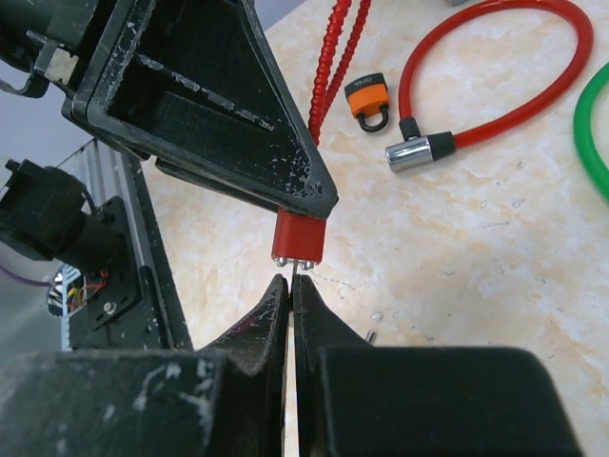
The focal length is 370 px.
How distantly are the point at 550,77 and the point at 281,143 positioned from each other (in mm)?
339

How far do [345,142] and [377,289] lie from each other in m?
0.179

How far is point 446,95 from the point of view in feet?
1.265

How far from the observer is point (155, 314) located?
403 mm

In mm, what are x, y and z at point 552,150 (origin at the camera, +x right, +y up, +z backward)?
(207, 67, -308)

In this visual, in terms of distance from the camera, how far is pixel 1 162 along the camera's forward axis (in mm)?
353

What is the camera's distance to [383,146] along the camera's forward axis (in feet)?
1.271

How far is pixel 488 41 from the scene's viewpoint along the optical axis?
15.68 inches

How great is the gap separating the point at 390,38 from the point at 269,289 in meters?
0.450

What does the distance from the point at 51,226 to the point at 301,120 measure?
1.172 ft

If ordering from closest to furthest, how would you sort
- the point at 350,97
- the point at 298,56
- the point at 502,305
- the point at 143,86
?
1. the point at 143,86
2. the point at 502,305
3. the point at 350,97
4. the point at 298,56

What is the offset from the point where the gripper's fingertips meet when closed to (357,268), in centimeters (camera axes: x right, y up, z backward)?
(5.0, -1.2, -18.1)

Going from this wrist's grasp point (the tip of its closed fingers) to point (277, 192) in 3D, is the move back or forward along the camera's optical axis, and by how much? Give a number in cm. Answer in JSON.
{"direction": "back", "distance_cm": 1.9}

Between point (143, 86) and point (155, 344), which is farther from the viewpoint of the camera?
point (155, 344)

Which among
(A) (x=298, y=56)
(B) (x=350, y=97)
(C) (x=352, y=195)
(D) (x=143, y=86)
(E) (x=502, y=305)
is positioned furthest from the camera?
(A) (x=298, y=56)

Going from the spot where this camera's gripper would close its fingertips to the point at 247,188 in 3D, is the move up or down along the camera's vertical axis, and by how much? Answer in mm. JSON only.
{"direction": "up", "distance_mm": 35}

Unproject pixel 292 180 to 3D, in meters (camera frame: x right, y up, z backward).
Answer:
(-0.004, 0.018, -0.131)

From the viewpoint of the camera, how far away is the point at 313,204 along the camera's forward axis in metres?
0.132

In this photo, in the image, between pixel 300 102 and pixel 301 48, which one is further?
pixel 301 48

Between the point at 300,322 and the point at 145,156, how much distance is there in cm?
10.9

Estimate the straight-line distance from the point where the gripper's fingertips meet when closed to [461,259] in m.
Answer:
0.196

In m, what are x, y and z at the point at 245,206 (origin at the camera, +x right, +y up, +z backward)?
(-0.067, 0.029, -0.428)

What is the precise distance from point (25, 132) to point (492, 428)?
0.796m

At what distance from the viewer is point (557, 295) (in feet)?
0.840

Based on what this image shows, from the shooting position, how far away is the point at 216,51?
0.127 meters

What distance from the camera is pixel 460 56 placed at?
1.329ft
